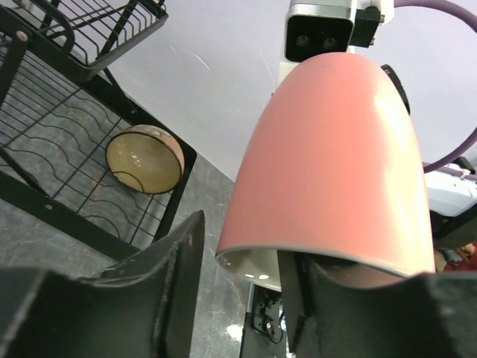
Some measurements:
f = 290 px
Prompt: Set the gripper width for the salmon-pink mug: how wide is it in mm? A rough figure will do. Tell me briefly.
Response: It's about 70 mm across.

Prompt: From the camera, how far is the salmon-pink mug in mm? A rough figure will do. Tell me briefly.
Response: Its depth is about 94 mm.

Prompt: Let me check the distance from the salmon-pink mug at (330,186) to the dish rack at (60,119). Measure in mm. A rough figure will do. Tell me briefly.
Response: Looks like 557 mm.

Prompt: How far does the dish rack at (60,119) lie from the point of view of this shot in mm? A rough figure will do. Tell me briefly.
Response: The dish rack at (60,119) sits about 513 mm away.

